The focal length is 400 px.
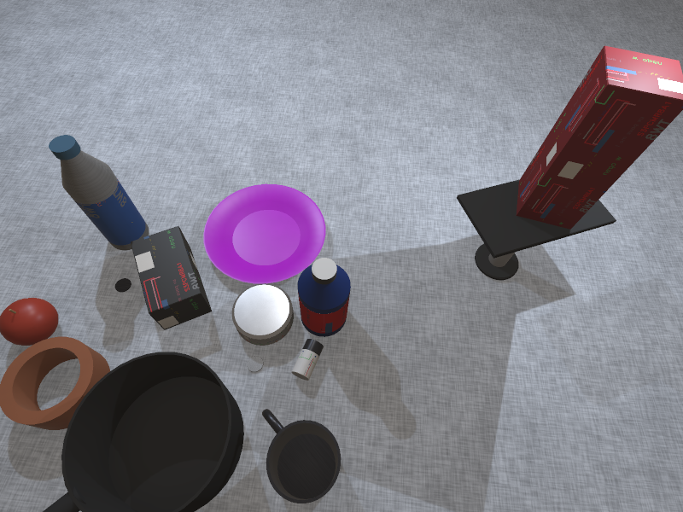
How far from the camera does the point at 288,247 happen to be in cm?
64.8

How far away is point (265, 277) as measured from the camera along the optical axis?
0.602m

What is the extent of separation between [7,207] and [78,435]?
462 millimetres

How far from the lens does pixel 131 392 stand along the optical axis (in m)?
0.499

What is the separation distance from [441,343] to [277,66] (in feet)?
2.328

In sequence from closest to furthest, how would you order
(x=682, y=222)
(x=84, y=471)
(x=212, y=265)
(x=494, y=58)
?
1. (x=84, y=471)
2. (x=212, y=265)
3. (x=682, y=222)
4. (x=494, y=58)

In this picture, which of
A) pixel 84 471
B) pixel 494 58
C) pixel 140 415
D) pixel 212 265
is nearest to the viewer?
pixel 84 471

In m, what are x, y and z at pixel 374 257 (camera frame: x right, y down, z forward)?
(0.054, 0.002, 0.649)

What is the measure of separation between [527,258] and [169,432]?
593 millimetres

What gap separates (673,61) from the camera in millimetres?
376

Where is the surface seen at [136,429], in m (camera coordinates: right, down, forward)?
(-0.259, 0.219, 0.499)

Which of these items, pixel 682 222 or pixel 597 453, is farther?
pixel 682 222

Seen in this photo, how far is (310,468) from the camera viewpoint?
0.485m

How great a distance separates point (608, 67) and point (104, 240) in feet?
2.320

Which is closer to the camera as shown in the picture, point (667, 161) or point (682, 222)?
point (682, 222)

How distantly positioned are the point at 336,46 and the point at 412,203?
49.4 cm

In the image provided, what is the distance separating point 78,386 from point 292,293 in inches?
11.52

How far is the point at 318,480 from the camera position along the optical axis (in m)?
0.478

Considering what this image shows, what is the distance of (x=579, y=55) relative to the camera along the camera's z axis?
0.975 m

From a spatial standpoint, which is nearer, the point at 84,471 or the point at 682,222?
the point at 84,471

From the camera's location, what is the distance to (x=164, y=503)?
0.460 metres

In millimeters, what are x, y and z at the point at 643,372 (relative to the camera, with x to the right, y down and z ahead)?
(434, 167, 569)

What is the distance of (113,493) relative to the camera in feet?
1.487
